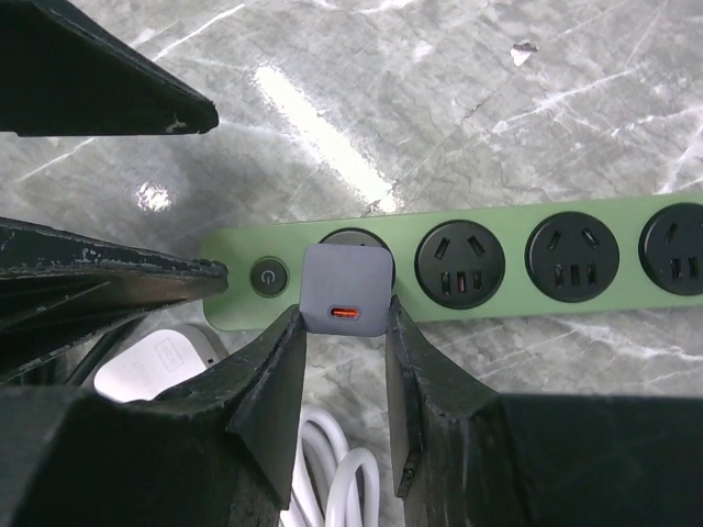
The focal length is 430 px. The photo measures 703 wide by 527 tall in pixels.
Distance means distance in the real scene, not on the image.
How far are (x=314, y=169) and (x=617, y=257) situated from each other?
0.139 m

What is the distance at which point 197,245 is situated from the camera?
0.717 feet

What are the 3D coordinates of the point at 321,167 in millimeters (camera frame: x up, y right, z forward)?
(46, -19, 213)

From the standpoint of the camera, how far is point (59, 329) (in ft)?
0.397

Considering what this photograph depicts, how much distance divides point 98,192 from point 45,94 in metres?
0.091

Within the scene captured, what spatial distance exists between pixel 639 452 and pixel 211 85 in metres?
0.235

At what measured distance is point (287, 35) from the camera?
0.216 m

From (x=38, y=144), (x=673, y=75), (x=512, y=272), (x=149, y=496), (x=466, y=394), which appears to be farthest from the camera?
(x=38, y=144)

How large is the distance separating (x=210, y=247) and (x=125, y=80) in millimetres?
72

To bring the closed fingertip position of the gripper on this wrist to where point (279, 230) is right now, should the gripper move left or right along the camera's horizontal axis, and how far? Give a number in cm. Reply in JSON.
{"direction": "left", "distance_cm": 2.9}

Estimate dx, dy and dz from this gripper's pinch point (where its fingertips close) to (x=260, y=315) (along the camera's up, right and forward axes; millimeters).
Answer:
(-5, -37, 36)

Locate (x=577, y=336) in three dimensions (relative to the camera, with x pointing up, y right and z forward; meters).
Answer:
(-0.035, 0.102, 0.201)

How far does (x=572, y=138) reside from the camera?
203mm

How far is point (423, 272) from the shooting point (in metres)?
0.177

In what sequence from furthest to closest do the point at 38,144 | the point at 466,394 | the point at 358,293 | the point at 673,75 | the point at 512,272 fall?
the point at 38,144 > the point at 673,75 > the point at 512,272 > the point at 358,293 > the point at 466,394

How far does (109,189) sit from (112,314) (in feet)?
0.410

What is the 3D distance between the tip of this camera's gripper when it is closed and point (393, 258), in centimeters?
4.2

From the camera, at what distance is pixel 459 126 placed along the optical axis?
0.207 m

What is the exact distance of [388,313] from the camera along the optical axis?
0.431 feet

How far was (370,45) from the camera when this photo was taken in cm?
21.2

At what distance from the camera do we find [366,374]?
0.086 metres

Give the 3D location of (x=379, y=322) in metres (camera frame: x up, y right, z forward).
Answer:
(-0.019, 0.006, 0.131)

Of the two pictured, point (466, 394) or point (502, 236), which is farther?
point (502, 236)

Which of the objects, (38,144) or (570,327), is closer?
(570,327)

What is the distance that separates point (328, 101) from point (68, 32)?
4.47 inches

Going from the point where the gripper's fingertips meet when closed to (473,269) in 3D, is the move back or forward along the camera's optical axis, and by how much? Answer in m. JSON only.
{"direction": "forward", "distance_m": 0.026}

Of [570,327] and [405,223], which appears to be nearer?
[405,223]
